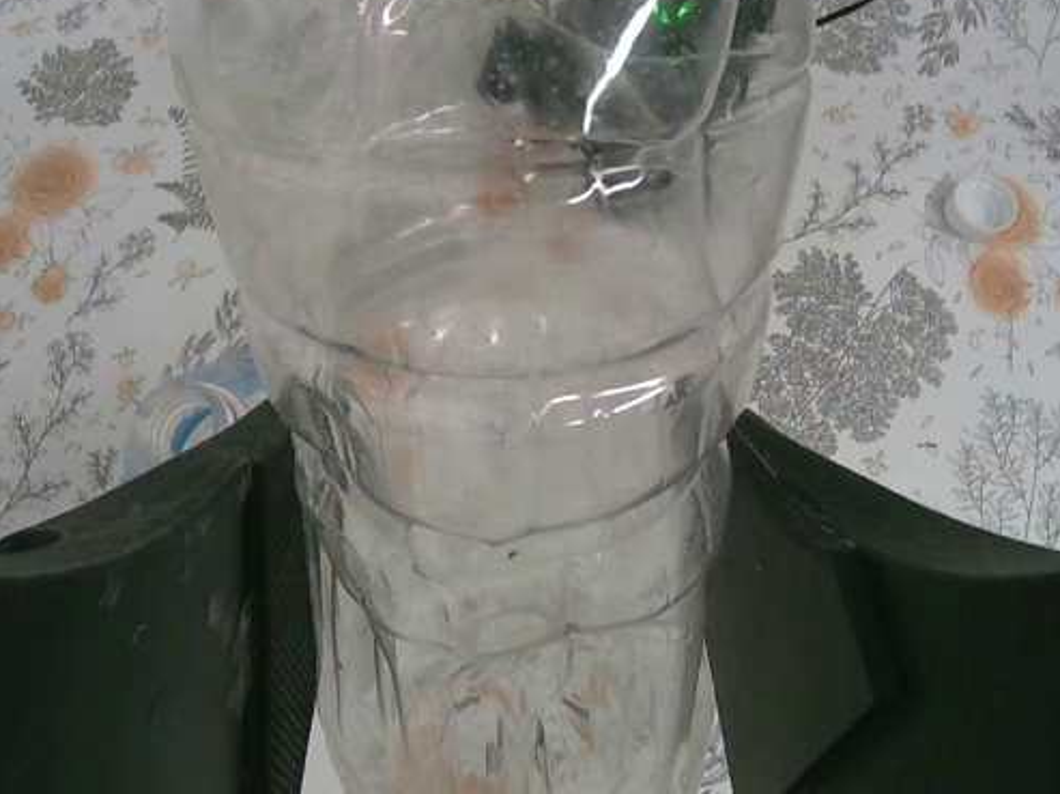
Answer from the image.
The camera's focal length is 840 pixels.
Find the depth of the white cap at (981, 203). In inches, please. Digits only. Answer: 16.8
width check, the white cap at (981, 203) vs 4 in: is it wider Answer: No
